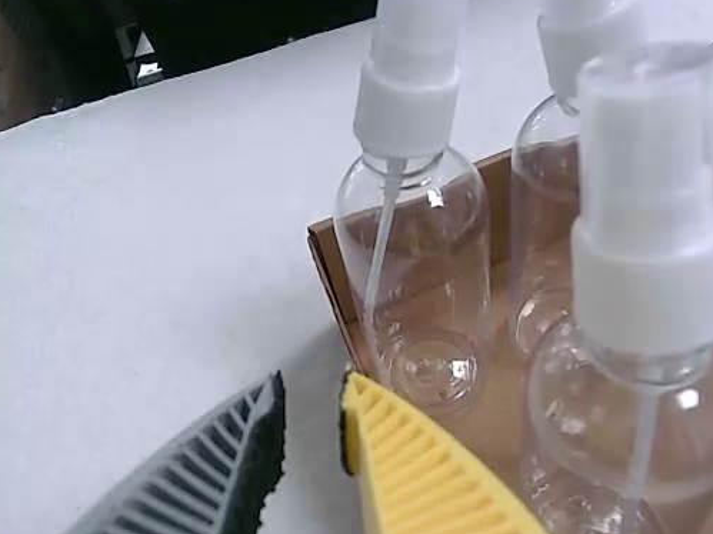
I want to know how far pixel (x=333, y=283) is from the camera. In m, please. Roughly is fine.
0.23
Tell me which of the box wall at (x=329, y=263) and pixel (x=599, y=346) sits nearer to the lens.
pixel (x=599, y=346)
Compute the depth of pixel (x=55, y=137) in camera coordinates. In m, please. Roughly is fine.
0.38
